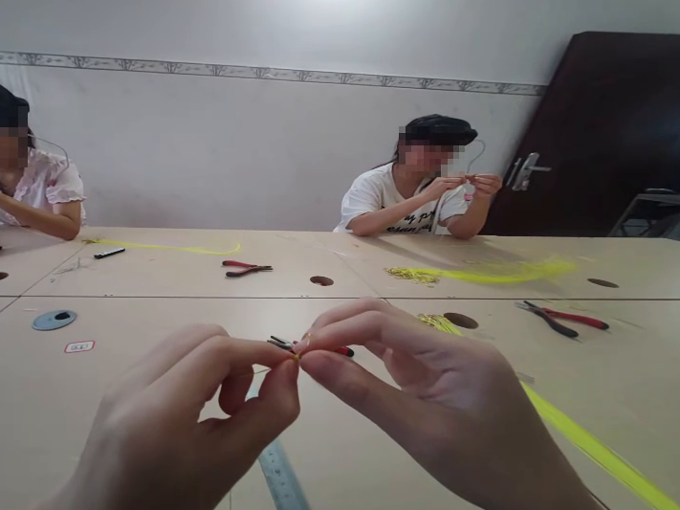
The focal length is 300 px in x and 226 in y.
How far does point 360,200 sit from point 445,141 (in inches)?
13.94

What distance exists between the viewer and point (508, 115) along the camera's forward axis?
2283 millimetres

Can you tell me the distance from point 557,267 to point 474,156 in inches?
20.32

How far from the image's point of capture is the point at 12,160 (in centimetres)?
54.1

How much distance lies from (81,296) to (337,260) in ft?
2.068

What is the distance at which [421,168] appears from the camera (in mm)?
1142

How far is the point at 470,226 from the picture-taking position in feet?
3.969

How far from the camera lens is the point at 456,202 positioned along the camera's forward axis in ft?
4.360

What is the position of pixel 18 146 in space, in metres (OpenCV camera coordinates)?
(-0.816, -0.373, 0.543)

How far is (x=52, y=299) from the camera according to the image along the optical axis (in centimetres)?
45.1

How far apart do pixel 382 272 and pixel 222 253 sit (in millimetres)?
419

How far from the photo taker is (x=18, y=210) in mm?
548

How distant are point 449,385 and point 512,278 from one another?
0.895 meters

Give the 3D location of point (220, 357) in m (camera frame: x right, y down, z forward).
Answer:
(-0.044, 0.051, 0.110)

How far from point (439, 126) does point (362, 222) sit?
0.470 meters

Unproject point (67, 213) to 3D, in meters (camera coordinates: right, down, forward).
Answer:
(-0.775, -0.154, 0.678)

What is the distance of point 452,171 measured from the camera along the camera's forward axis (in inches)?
47.05

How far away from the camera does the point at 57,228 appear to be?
25.52 inches
